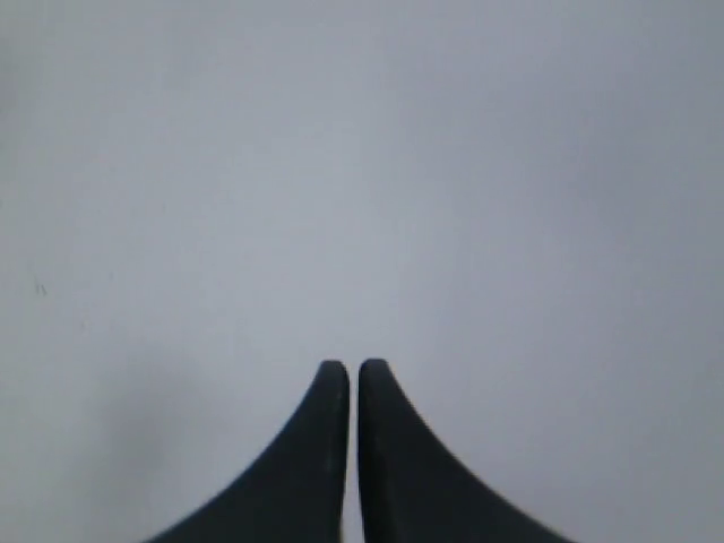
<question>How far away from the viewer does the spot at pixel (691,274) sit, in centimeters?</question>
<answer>65.2</answer>
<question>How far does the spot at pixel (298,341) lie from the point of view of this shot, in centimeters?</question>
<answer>68.8</answer>
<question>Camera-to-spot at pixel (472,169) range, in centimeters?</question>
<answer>67.5</answer>
